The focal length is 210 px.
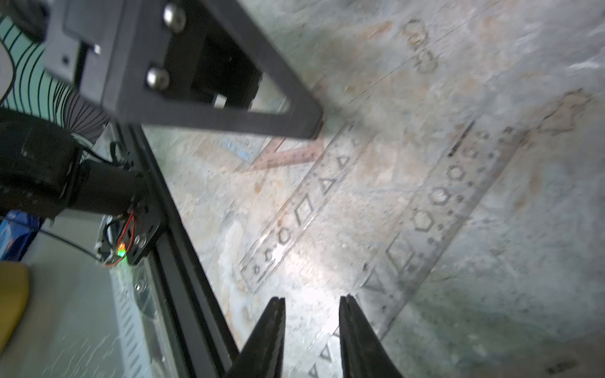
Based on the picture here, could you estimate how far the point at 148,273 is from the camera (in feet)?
0.82

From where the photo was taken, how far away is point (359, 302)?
137mm

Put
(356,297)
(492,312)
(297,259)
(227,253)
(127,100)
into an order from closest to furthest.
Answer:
(127,100), (492,312), (356,297), (297,259), (227,253)

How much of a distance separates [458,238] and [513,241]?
2.4 cm

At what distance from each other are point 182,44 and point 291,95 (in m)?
0.05

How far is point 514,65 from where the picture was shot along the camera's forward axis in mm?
131

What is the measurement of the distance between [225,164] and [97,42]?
16.1 centimetres

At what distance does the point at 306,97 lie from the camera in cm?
9.7

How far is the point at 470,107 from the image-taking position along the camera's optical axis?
13.6cm

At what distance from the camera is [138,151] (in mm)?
349

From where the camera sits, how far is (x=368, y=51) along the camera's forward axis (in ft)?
0.60

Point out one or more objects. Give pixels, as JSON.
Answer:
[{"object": "clear strip", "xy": [422, 219]}]

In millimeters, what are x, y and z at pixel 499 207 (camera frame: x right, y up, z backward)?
(106, -11, -117)

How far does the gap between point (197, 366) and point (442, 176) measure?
0.24 meters

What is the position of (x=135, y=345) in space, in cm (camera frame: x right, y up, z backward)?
(-18.5, -15.9, -22.7)

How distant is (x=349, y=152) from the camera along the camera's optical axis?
16.7 cm

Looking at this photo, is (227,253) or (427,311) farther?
(227,253)

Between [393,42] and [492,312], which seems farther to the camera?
[393,42]
